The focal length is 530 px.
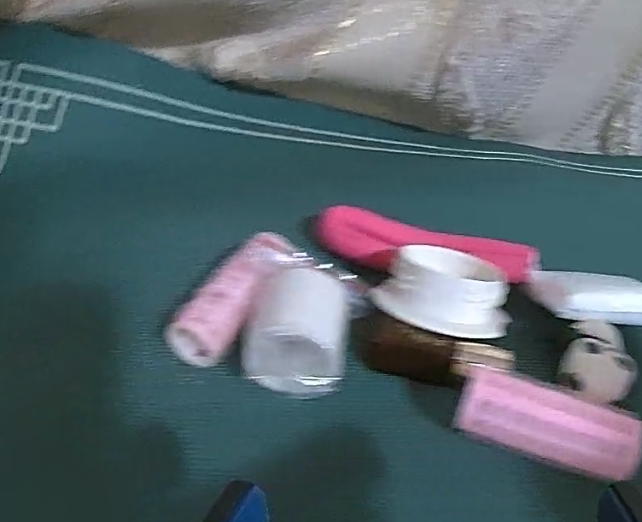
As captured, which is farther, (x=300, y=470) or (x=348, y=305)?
(x=348, y=305)

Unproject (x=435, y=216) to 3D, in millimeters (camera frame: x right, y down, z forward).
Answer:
(72, -29, 328)

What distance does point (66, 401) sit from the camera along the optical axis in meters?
0.201

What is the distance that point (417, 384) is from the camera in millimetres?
215

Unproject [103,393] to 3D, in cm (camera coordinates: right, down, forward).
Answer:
(-9.4, 5.2, 20.5)

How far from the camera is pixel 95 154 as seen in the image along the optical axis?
35.5 centimetres

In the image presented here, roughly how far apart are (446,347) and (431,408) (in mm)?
26

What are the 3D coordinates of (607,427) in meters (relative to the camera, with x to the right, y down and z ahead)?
(0.105, 0.060, 0.165)

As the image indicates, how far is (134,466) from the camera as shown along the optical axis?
17.9cm

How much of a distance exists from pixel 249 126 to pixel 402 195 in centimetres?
14.1

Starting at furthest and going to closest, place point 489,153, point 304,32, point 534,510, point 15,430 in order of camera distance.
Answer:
point 489,153
point 304,32
point 15,430
point 534,510

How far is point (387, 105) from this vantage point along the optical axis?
16.09 inches

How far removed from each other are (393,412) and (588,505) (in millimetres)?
87

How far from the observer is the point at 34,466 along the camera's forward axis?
0.174 m

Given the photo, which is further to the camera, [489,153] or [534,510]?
[489,153]

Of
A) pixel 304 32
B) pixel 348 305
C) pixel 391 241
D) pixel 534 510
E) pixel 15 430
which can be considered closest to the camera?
pixel 534 510

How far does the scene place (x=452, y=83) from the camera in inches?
14.44

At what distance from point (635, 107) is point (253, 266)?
0.370 m

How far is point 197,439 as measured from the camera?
0.190 metres

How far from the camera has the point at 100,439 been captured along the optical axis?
0.187 meters

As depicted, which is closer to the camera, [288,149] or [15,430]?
[15,430]

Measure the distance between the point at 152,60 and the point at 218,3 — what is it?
0.081 m

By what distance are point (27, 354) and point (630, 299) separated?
29.4 cm
